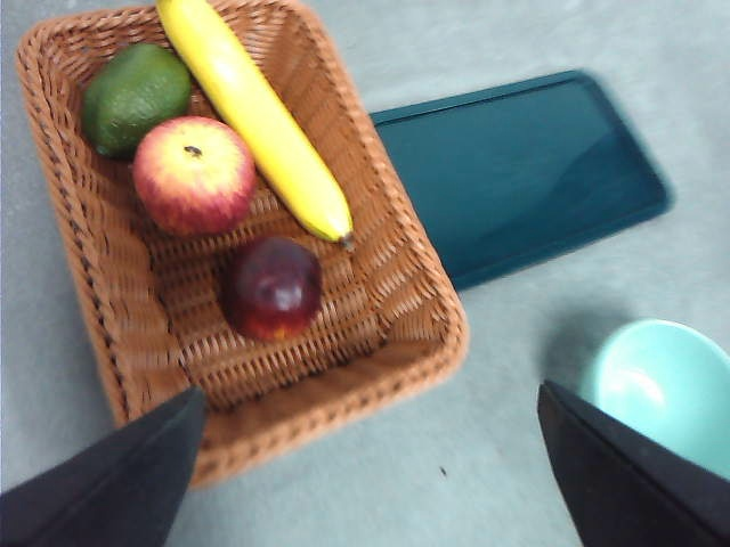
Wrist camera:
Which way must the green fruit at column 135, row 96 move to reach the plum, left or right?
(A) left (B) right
B
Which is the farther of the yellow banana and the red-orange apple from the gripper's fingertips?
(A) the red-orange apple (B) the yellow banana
B
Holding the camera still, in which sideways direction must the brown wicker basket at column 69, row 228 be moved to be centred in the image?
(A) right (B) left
A
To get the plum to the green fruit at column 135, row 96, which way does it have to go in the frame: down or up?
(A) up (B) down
A
